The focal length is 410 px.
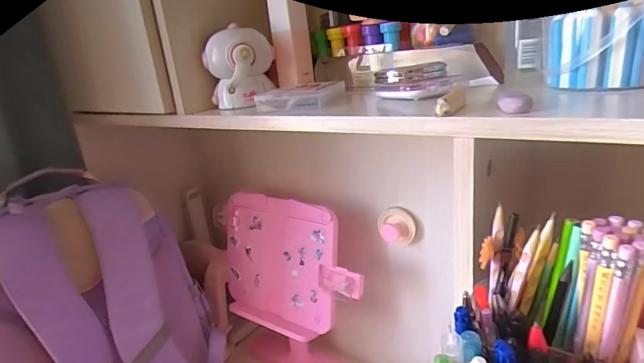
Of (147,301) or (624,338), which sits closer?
(624,338)

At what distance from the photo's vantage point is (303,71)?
0.517 m

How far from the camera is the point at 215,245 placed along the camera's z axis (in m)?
0.834

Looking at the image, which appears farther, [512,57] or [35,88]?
[35,88]

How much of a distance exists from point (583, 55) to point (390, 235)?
0.324 meters

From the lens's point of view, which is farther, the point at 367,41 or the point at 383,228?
the point at 383,228

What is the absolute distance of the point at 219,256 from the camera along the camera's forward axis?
0.803 meters

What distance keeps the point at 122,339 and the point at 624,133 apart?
1.998 ft

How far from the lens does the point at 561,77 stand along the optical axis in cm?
34.9

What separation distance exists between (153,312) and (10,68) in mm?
450

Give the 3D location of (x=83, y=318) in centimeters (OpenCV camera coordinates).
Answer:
(-35.3, 20.2, 60.9)

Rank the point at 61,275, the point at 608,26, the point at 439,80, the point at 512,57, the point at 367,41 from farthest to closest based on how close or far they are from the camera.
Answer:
the point at 61,275, the point at 367,41, the point at 512,57, the point at 439,80, the point at 608,26

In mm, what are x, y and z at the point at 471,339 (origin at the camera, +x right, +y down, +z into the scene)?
(89, 94, 243)

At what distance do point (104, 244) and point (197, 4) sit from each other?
13.49 inches

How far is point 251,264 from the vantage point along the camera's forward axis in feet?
2.251

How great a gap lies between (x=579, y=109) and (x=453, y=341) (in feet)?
0.752

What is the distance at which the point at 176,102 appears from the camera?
48.4 centimetres

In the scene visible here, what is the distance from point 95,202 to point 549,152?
57.9 cm

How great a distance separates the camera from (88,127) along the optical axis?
26.57 inches

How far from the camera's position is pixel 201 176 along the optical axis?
0.838 metres

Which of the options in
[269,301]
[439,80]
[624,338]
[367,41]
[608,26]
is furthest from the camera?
[269,301]

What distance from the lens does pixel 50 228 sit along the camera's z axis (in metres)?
0.537

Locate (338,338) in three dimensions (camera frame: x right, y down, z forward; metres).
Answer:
(0.029, 0.279, 0.733)
